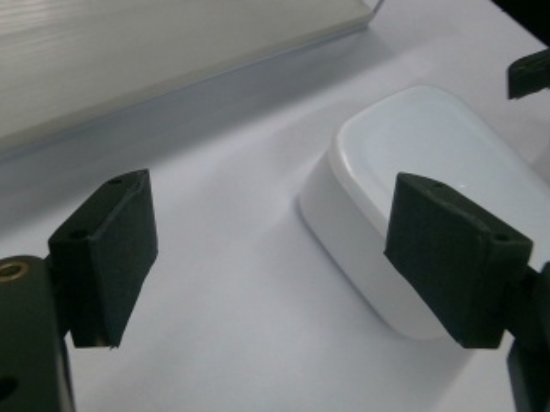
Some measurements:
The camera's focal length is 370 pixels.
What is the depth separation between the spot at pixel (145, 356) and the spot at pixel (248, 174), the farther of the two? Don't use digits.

Seven centimetres.

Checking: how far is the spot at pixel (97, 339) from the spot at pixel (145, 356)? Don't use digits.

Ten centimetres.

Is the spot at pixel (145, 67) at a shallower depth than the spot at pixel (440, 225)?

No.

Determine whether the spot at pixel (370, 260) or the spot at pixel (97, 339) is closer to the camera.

The spot at pixel (97, 339).

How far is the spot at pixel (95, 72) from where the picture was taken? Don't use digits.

Twenty-two centimetres.

